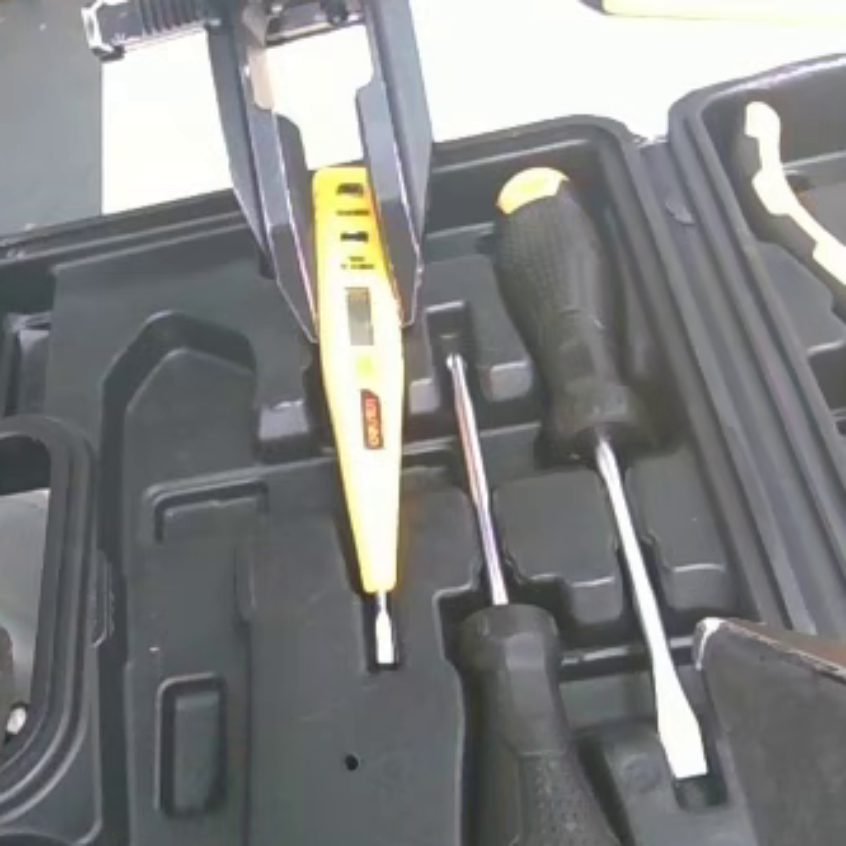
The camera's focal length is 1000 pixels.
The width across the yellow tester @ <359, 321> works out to 1.6 cm.
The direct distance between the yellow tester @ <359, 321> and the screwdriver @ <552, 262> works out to 4.7 cm.
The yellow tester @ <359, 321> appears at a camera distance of 22.4 cm.
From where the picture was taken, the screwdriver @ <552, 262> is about 22.7 cm away.
